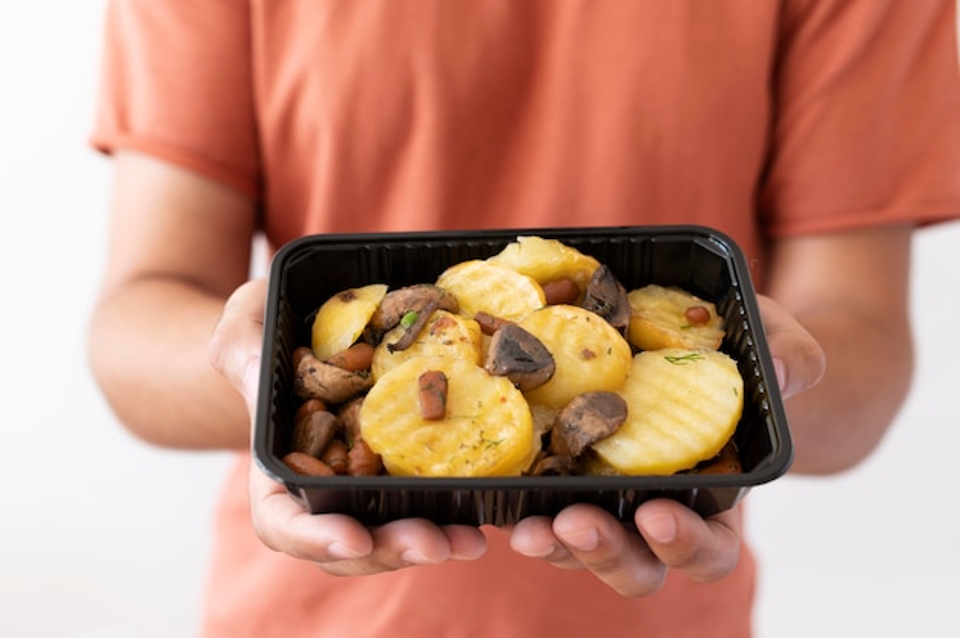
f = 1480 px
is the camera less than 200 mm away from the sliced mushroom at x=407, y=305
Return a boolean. false
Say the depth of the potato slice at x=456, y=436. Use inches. 19.1 in
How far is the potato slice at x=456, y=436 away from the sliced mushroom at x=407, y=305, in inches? 2.5 in
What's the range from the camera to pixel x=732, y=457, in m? 0.497 m
